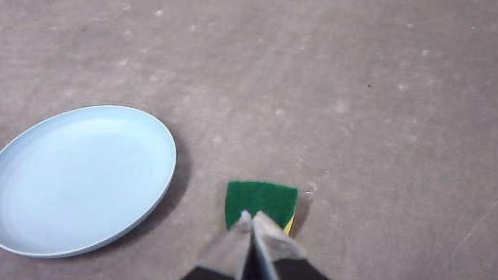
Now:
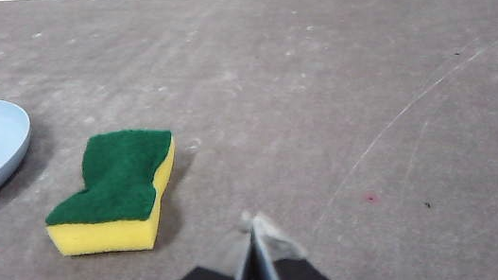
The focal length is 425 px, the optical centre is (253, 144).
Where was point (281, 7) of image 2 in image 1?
[396, 14]
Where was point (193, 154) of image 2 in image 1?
[309, 202]
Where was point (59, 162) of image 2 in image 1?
[196, 185]
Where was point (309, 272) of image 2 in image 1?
on the gripper
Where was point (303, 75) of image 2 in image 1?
[415, 121]
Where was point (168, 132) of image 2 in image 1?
[294, 190]
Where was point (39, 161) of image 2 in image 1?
[179, 181]
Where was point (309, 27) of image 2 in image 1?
[424, 52]
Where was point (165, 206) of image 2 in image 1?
hidden
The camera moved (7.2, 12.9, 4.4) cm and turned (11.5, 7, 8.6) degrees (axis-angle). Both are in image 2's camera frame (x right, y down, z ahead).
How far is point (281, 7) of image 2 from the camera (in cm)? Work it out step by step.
Same point in image 1: (396, 14)
Lens distortion: small
With the camera's turn undone = (396, 14) rotated by (-11.5, -7, -8.6) degrees = (322, 91)
Parallax in y = 91 - 7 = 84 px
Pixels from centre = 91 - 144 = -53 px
Depth = (focal length · move down - pixels from centre · move ahead) / parallax = (425 · 12.9 - (-53) · 4.4) / 84 = (5482.5 - (-233.2)) / 84 = 5715.7 / 84 = 68.0 cm
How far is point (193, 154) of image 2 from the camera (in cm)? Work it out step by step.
Same point in image 1: (309, 202)
Lens distortion: small
With the camera's turn undone = (309, 202) rotated by (-11.5, -7, -8.6) degrees = (273, 286)
Parallax in y = 286 - 154 = 132 px
Pixels from centre = 286 - 144 = 142 px
Depth = (focal length · move down - pixels from centre · move ahead) / parallax = (425 · 12.9 - 142 · 4.4) / 132 = (5482.5 - 624.8) / 132 = 4857.7 / 132 = 36.8 cm
